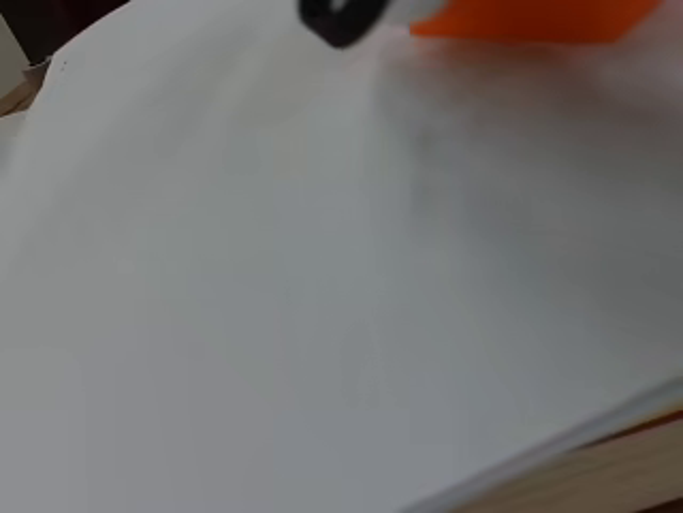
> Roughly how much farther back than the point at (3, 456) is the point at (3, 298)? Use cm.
about 8.2 centimetres
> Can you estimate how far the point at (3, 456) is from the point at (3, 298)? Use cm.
about 10.5 centimetres
